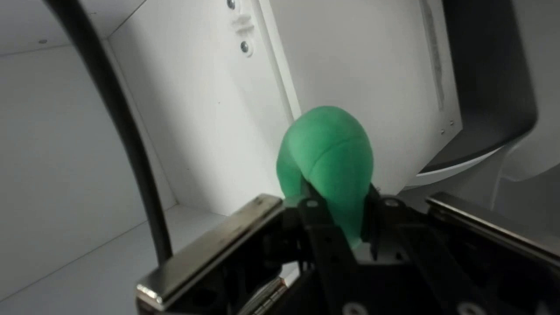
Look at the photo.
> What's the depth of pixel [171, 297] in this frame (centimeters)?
approx. 8.1 cm
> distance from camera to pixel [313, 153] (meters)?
approx. 0.139 m
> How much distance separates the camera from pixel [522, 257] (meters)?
approx. 0.096 m
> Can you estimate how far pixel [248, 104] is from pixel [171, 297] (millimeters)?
approx. 197 mm
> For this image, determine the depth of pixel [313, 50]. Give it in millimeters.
approx. 241 mm
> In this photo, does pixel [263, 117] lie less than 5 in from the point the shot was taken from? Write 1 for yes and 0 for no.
0
